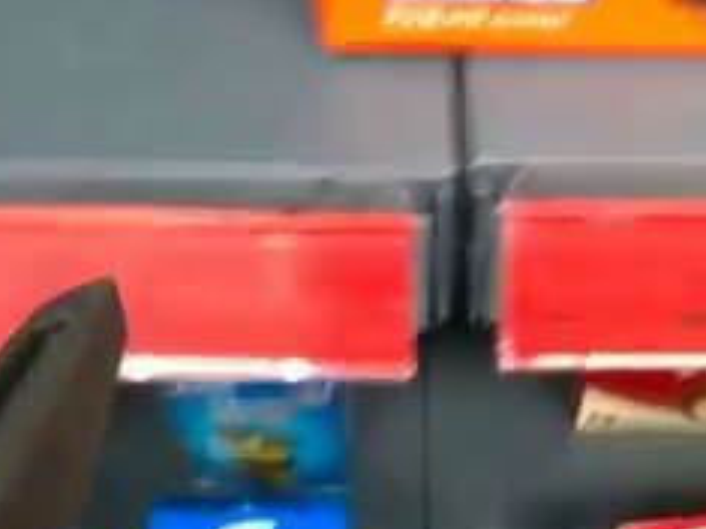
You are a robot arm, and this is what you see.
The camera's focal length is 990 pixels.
Compared to pixel (x=572, y=278), how much farther from the lens is pixel (x=431, y=443)?
388mm
Compared to pixel (x=614, y=82), how much farther from the lens is pixel (x=515, y=494)?
349mm
Compared to pixel (x=527, y=22), how much farther from the lens is pixel (x=244, y=518)?
235mm
Need depth of pixel (x=106, y=196) from the camera.
230mm
Q: distance between pixel (x=572, y=278) and pixel (x=614, y=82)?
50mm
